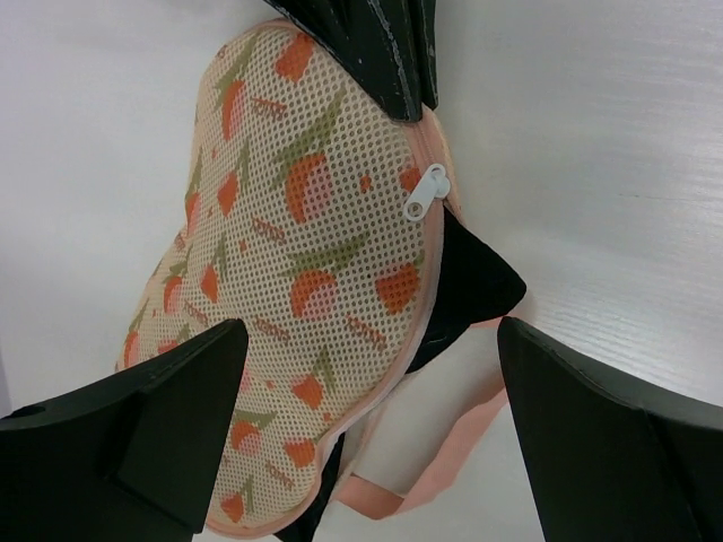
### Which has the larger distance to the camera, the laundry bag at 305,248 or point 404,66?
The laundry bag at 305,248

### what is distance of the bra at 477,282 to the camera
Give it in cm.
18 cm

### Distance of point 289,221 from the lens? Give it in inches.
8 in

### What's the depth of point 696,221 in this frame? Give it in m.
0.17 m

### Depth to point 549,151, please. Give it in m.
0.18 m

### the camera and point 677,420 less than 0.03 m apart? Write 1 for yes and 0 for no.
0

